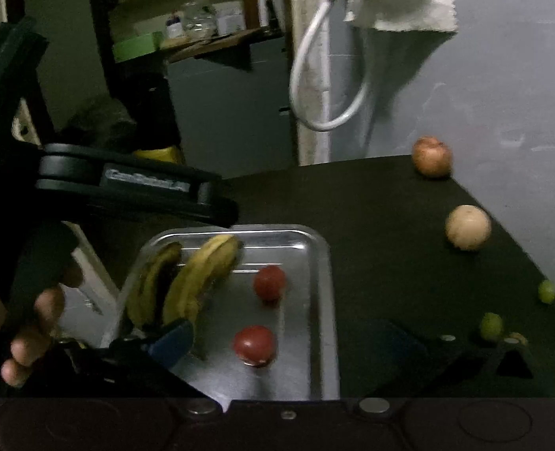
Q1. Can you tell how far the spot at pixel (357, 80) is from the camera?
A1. ~0.606 m

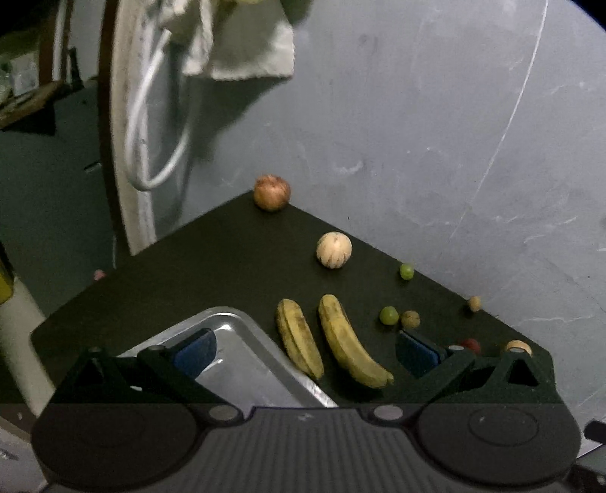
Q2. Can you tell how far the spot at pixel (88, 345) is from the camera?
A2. ~0.228 m

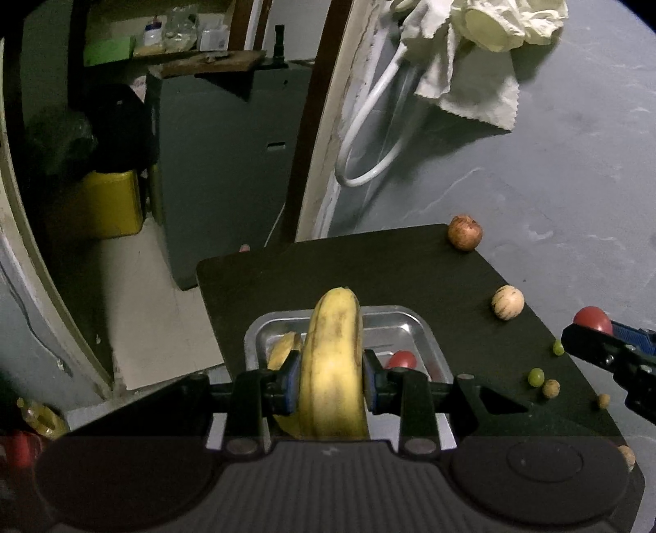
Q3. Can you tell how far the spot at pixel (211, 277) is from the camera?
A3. ~0.332 m

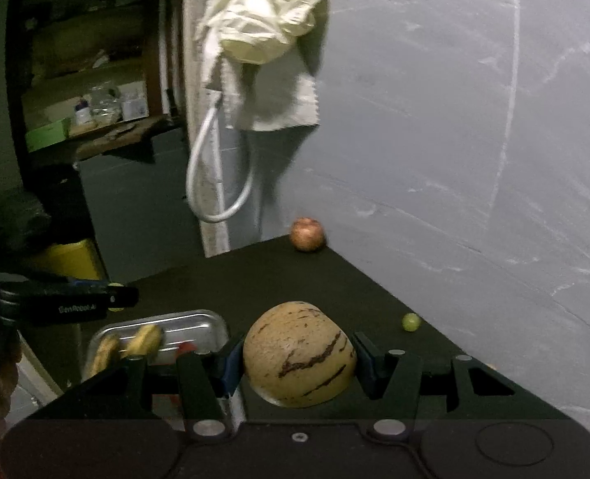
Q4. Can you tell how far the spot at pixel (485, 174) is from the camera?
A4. ~0.296 m

